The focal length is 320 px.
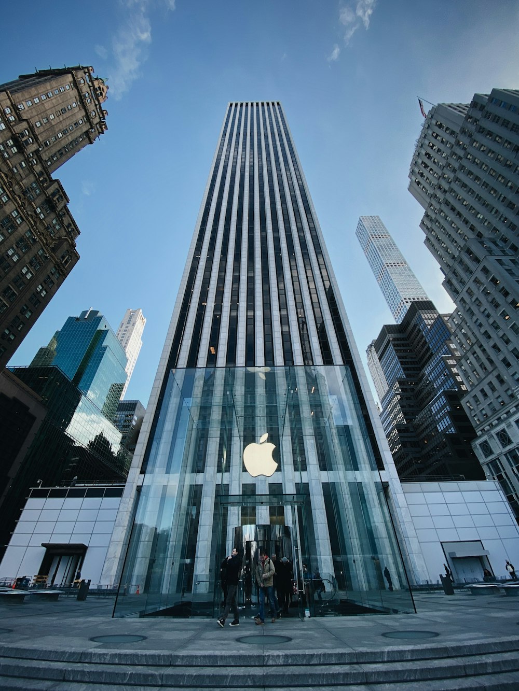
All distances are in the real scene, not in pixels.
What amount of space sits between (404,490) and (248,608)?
79.5ft

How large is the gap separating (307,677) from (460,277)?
84.8 m

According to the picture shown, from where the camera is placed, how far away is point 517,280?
58.3 meters

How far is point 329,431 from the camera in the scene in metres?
14.9

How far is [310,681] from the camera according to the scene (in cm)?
483

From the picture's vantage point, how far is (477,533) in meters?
29.6

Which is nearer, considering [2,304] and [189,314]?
[189,314]

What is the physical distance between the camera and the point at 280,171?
66.8m

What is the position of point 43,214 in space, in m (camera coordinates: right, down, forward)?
(-50.80, -30.81, 75.75)

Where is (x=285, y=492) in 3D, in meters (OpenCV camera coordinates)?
(1.04, 5.84, 12.73)

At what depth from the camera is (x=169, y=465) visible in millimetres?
14031

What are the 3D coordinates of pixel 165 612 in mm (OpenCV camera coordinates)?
(-3526, 10079, 12102)

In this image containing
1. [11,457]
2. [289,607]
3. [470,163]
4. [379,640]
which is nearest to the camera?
[379,640]

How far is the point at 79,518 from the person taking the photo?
98.6 feet

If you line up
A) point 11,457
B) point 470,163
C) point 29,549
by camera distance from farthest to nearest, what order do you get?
point 470,163 > point 11,457 > point 29,549

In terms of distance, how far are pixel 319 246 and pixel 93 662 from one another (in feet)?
169

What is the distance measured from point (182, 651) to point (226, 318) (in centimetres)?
3624

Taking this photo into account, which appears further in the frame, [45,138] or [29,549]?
[45,138]

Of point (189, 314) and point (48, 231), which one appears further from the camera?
point (48, 231)

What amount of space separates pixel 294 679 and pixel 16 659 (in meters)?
4.65

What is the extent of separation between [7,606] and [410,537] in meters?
27.5

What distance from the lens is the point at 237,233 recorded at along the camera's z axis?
175ft

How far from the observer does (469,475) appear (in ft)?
232
